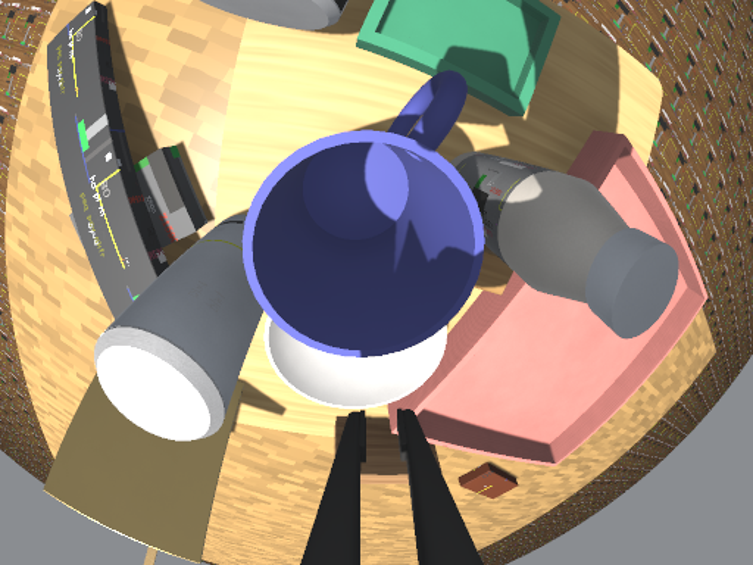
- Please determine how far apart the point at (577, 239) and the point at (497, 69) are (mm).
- 137 mm.
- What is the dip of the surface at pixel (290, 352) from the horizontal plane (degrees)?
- 46°.
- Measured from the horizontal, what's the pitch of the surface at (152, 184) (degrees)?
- 0°.
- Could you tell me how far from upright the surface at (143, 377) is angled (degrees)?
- 90°.
